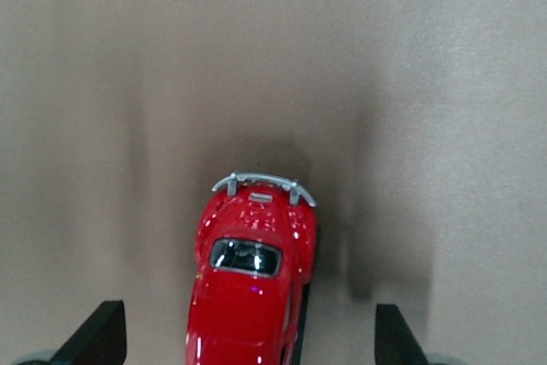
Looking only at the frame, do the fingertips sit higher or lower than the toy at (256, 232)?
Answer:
lower
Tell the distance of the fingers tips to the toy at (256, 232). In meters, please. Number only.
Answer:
0.038
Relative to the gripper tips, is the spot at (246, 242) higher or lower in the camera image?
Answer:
higher
